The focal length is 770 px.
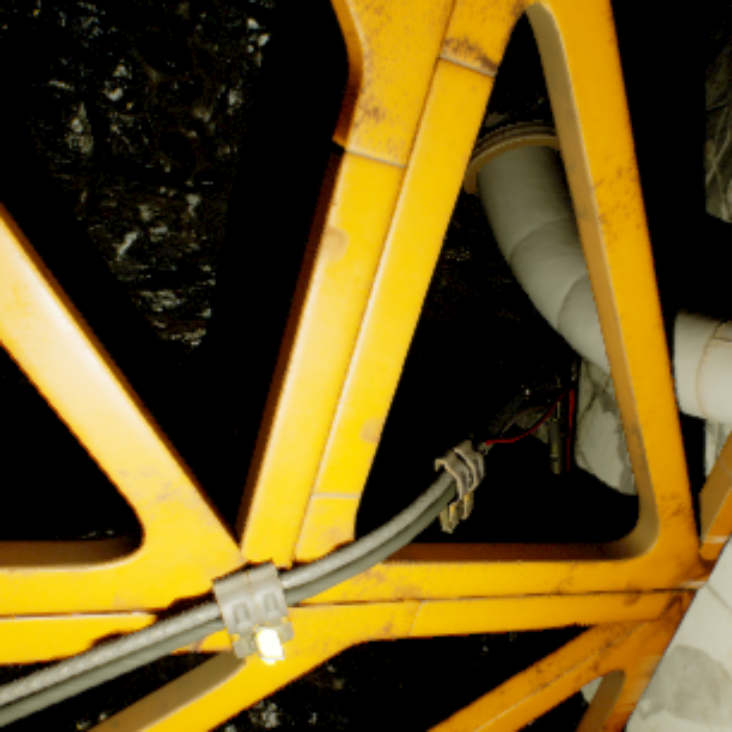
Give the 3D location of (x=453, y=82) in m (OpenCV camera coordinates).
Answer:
(0.27, -0.84, 2.30)

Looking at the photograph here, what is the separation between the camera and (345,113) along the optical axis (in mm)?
2327

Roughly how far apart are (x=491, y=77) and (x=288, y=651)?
2.27 meters

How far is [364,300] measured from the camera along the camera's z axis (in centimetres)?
252

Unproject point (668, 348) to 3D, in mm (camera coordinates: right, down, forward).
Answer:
(1320, -74, 3216)

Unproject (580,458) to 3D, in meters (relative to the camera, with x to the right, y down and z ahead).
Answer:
(1.43, 0.62, 4.94)

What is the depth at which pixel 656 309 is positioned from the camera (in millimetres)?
2948

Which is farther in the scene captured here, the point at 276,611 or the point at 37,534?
the point at 37,534

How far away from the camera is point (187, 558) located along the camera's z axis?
2721 mm

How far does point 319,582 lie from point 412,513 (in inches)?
17.7

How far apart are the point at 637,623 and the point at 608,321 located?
184 cm

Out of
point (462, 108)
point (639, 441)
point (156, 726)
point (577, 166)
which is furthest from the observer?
point (639, 441)

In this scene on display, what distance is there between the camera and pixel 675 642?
4030 mm

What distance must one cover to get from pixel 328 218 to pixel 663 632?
3025mm

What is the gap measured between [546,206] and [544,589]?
1949 mm

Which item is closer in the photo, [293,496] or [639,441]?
[293,496]

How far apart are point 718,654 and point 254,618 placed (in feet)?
8.24

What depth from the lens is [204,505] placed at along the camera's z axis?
265 centimetres

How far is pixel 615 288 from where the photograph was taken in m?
2.83

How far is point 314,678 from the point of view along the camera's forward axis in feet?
15.8

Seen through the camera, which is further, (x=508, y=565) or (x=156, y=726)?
(x=508, y=565)

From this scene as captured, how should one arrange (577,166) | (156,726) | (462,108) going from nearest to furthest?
1. (462,108)
2. (577,166)
3. (156,726)

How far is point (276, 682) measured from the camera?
3.13 m
